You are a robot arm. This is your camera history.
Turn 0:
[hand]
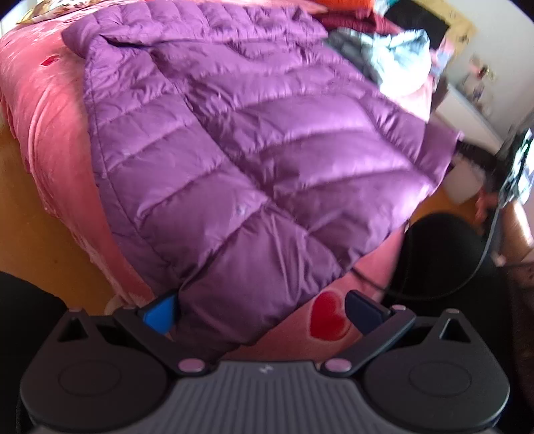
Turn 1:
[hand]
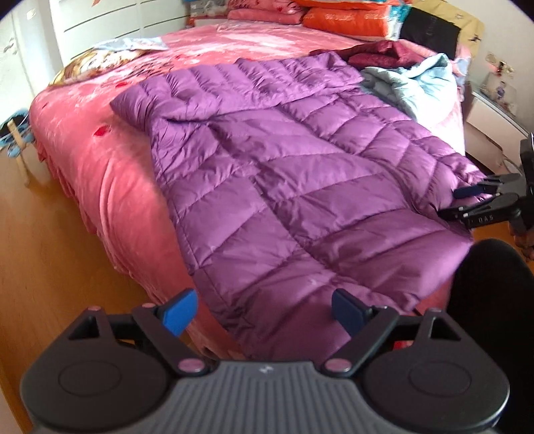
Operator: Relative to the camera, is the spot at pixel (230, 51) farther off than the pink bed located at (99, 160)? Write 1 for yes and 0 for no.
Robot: 1
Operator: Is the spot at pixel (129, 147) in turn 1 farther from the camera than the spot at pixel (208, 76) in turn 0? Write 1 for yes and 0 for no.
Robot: 1
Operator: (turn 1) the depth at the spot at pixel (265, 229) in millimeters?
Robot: 241
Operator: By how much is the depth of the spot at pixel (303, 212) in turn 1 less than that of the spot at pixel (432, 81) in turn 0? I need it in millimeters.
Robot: 769
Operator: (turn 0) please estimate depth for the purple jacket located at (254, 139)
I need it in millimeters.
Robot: 207
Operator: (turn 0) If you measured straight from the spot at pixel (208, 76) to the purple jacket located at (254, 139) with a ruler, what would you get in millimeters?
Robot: 101
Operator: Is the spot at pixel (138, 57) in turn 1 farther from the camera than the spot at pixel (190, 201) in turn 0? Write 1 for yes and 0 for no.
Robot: 1
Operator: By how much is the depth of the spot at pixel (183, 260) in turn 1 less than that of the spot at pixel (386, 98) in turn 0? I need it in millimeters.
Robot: 120
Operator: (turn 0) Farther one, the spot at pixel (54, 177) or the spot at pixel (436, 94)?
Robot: spot at pixel (436, 94)
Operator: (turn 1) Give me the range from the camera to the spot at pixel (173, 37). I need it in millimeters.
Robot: 914
